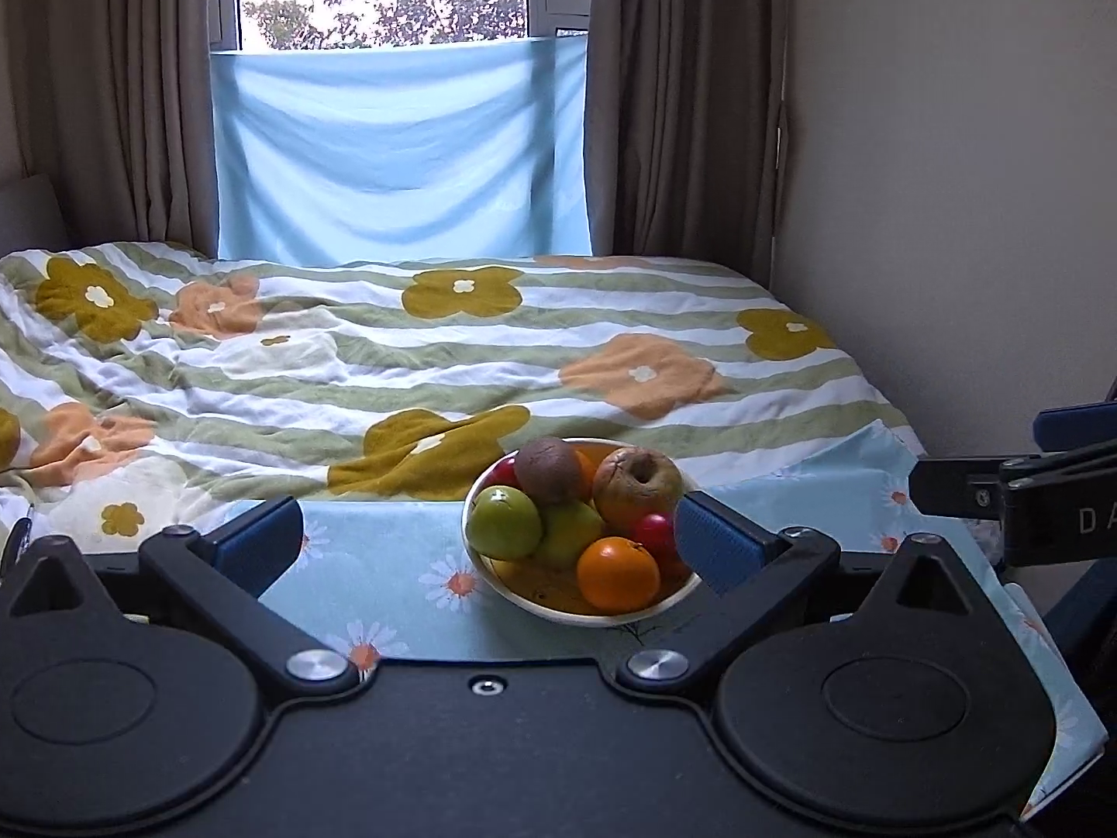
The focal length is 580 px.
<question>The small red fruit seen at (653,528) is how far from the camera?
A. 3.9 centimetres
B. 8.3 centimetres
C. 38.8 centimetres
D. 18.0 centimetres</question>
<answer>C. 38.8 centimetres</answer>
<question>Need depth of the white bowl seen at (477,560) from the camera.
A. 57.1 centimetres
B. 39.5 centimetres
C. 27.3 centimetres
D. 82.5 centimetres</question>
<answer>B. 39.5 centimetres</answer>
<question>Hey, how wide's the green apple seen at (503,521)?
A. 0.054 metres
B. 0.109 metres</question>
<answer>A. 0.054 metres</answer>
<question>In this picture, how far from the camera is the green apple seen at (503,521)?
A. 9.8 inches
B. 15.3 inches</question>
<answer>B. 15.3 inches</answer>
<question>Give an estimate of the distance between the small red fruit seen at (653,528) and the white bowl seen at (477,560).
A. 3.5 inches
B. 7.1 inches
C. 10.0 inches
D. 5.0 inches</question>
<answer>D. 5.0 inches</answer>
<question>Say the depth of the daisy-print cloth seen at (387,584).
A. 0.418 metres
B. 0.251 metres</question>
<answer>A. 0.418 metres</answer>
